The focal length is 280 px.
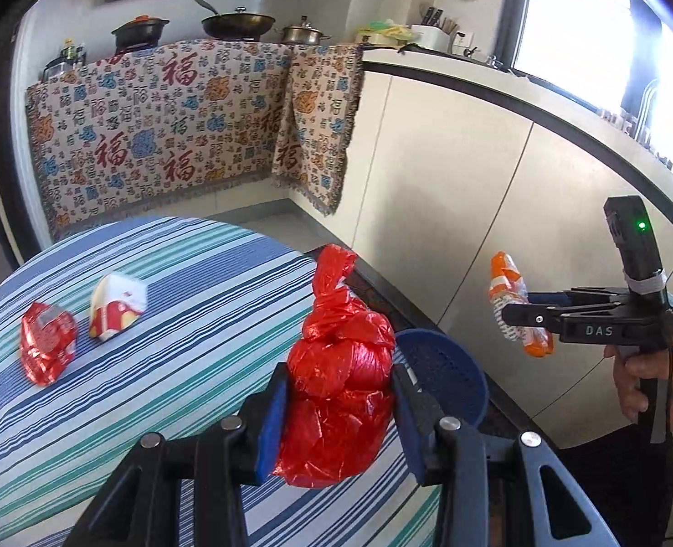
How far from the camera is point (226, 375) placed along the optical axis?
7.95 inches

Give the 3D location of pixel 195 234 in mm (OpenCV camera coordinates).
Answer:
(-189, -54, 341)

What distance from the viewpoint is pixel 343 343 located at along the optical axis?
0.108 meters

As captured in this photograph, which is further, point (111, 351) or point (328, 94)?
point (328, 94)

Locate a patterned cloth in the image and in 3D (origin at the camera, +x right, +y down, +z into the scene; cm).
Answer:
(162, 131), at (-54.2, -46.0, 67.5)

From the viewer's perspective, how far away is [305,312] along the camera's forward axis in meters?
0.269

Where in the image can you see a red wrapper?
(47,343)

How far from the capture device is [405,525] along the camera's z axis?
0.423 ft

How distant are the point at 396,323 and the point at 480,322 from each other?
29.4 cm

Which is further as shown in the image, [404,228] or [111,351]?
[404,228]

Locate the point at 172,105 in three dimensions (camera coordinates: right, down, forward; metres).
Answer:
(-0.501, -0.531, 0.643)

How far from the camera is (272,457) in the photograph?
7.2 centimetres

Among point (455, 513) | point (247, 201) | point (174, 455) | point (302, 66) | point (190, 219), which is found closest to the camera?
point (455, 513)

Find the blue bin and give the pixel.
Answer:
[445,382]

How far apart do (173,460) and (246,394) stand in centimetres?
14.3

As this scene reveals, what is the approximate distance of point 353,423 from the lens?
92mm

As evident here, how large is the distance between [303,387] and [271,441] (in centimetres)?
2.8

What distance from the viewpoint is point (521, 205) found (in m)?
0.466

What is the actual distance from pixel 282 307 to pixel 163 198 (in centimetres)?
82.9

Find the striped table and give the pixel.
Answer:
(139, 416)

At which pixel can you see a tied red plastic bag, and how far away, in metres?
(341,389), 0.096 metres

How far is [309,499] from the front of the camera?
0.139m
